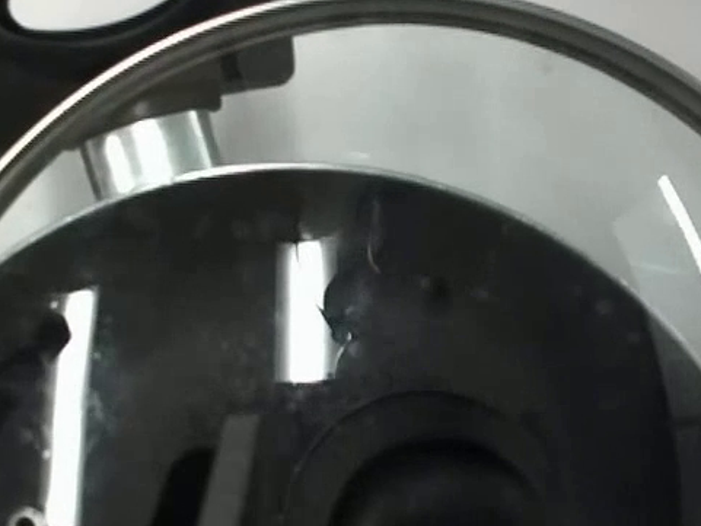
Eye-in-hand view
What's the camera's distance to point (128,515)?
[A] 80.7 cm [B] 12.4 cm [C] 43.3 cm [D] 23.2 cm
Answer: [D]
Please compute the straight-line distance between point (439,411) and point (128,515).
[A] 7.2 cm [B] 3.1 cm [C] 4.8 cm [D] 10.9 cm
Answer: [A]
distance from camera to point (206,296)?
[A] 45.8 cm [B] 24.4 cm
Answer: [B]
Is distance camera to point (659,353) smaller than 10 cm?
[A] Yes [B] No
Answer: [B]
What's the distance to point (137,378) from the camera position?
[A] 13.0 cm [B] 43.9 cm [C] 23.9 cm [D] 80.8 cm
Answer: [C]
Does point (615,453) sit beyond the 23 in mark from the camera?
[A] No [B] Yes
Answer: [A]
